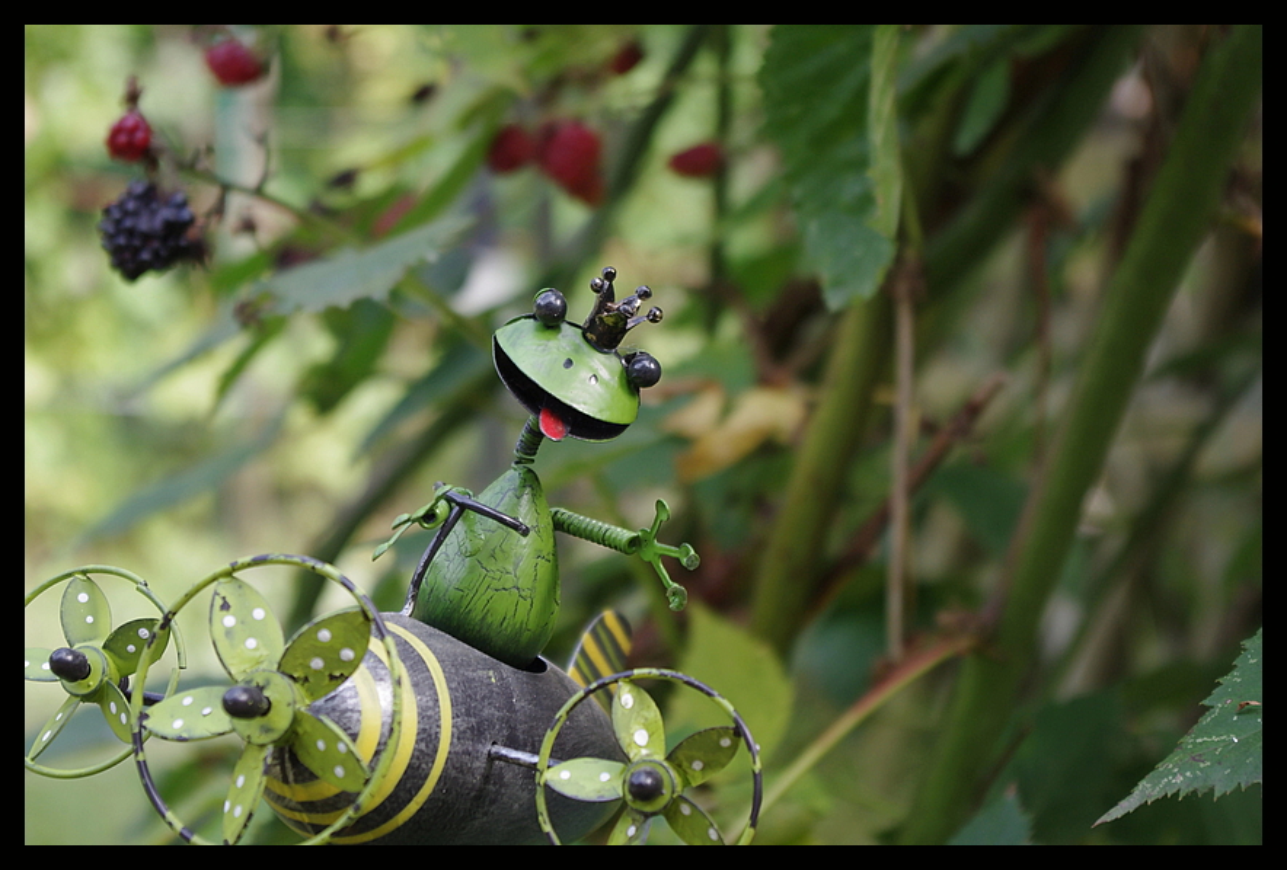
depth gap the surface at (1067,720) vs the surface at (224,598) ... 11.7 cm
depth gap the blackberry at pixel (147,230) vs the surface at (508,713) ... 7.2 cm
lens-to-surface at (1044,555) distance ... 30.6 cm
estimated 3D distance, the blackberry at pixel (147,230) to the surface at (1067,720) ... 21.4 cm
